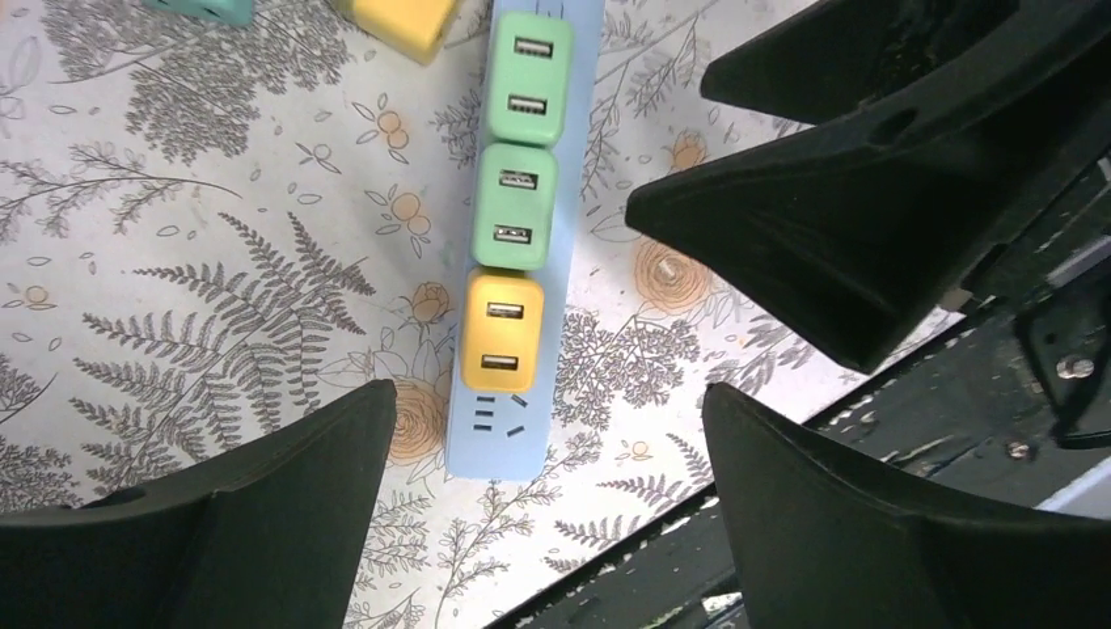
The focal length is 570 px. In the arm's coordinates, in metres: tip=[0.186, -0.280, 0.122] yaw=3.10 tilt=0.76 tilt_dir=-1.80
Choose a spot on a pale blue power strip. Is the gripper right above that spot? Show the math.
Pale blue power strip: at (499, 452)
Going straight down, the gripper lands at: (529, 357)
Gap right in the picture ~ -0.007 m
Gap up in the picture ~ -0.051 m
Picture right, in the arm's axes = (cos(yaw), sin(yaw)) = (cos(3.10), sin(3.10)) = (-0.999, 0.042)
Picture up, in the arm's axes = (-sin(yaw), cos(yaw)) = (-0.042, -0.999)
Move = gap right * picture right + gap up * picture up = -0.007 * (-0.999, 0.042) + (-0.051) * (-0.042, -0.999) = (0.009, 0.051) m
Target = tip + move = (0.186, -0.280) + (0.009, 0.051) = (0.195, -0.229) m
Length of the move = sqrt(0.009**2 + 0.051**2) = 0.052 m
Lined up (within 0.02 m)? 0.052 >= 0.02, so no
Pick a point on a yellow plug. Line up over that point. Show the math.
Yellow plug: at (503, 315)
Going straight down, the gripper lands at: (529, 357)
Gap right in the picture ~ -0.008 m
Gap up in the picture ~ 0.015 m
Picture right, in the arm's axes = (cos(yaw), sin(yaw)) = (cos(3.10), sin(3.10)) = (-0.999, 0.042)
Picture up, in the arm's axes = (-sin(yaw), cos(yaw)) = (-0.042, -0.999)
Move = gap right * picture right + gap up * picture up = -0.008 * (-0.999, 0.042) + 0.015 * (-0.042, -0.999) = (0.007, -0.015) m
Target = tip + move = (0.186, -0.280) + (0.007, -0.015) = (0.193, -0.295) m
Length of the move = sqrt(0.007**2 + (-0.015)**2) = 0.017 m
Lined up before the move (within 0.02 m)? 0.017 < 0.02, so yes
